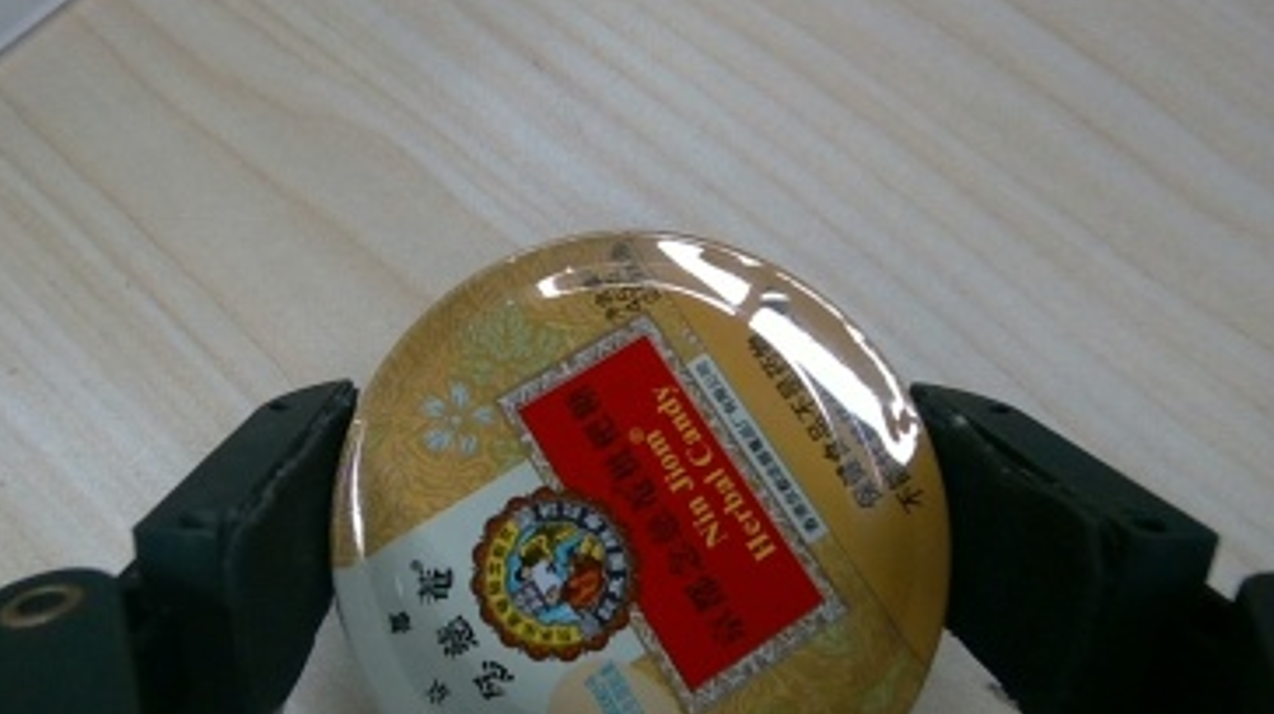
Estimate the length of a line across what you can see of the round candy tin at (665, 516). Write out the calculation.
True span ≈ 6.0 cm
Endpoints: (337, 516), (943, 516)
Span in pixels = 943 - 337 = 606 px
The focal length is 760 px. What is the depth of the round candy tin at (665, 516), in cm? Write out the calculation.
Depth = focal length · true span / span in pixels = 760 · 6.0 / 606 = 7.5 cm
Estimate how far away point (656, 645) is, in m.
0.073
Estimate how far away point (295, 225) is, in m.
0.126
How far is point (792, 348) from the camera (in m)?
0.079
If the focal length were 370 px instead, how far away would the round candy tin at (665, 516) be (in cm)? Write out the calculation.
Depth = focal length · true span / span in pixels = 370 · 6.0 / 606 = 3.7 cm
